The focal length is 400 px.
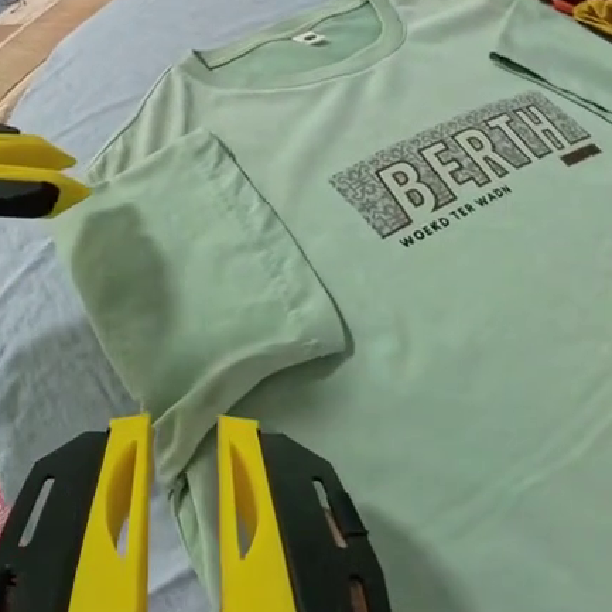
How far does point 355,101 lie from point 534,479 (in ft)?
1.091

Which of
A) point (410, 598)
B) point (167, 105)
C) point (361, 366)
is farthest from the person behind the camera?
point (167, 105)

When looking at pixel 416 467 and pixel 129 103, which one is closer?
pixel 416 467

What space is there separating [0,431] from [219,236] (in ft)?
0.843

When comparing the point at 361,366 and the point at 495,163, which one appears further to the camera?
the point at 495,163

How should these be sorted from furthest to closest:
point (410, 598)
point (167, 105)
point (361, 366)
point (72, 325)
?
point (167, 105), point (72, 325), point (361, 366), point (410, 598)

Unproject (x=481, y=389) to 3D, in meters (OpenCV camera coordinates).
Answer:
(0.112, 0.044, 0.240)

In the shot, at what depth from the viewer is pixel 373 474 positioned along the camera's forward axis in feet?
0.728

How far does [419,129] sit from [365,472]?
0.929 ft

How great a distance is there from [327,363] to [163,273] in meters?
0.140

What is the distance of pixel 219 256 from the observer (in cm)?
29.5

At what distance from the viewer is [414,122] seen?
34.3cm

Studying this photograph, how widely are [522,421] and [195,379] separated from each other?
21.0cm

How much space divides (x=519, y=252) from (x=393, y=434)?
16.3 centimetres

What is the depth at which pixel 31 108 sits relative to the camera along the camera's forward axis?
492mm

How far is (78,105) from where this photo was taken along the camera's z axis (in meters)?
0.457

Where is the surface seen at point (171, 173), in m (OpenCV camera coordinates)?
(-0.111, -0.124, 0.341)

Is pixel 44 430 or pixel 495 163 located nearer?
pixel 44 430

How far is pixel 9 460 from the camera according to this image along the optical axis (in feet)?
0.816

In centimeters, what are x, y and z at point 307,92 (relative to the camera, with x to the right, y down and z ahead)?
(1.2, -20.8, 37.6)

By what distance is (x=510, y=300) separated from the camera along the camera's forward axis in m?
0.264

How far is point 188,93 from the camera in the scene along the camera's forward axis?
397 millimetres

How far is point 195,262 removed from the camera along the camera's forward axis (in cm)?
29.5
